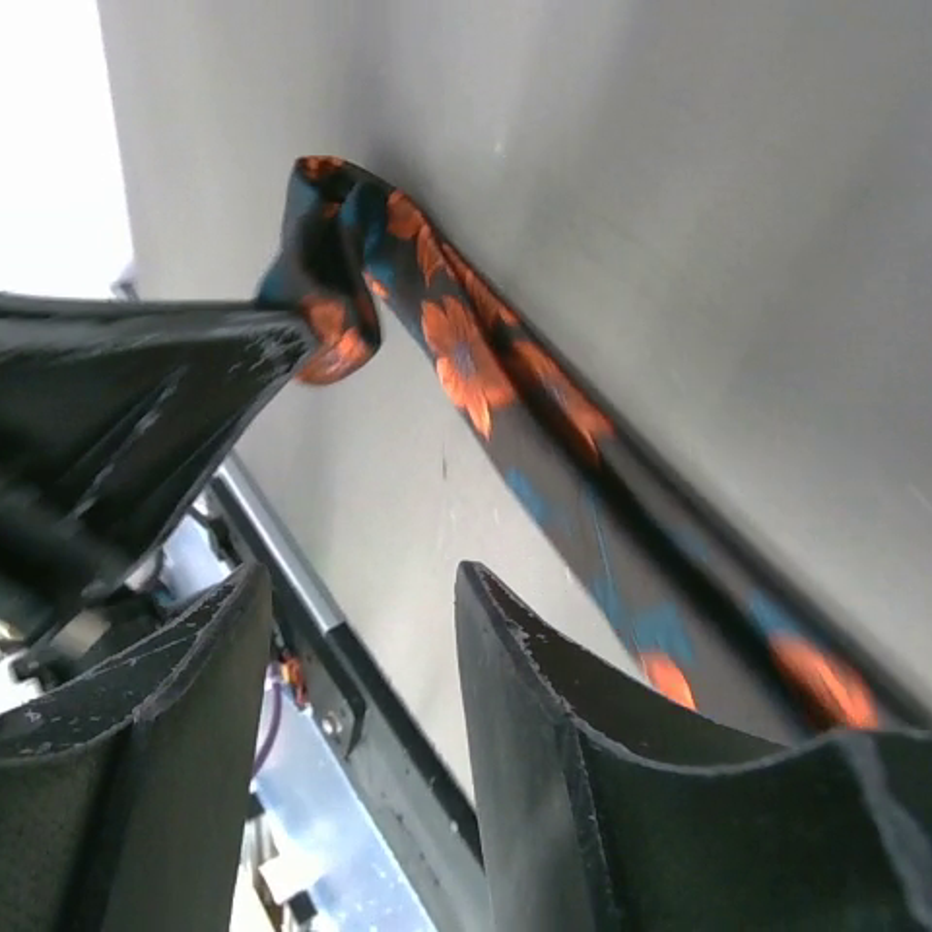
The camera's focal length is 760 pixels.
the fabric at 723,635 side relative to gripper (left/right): right
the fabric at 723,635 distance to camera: 163 mm
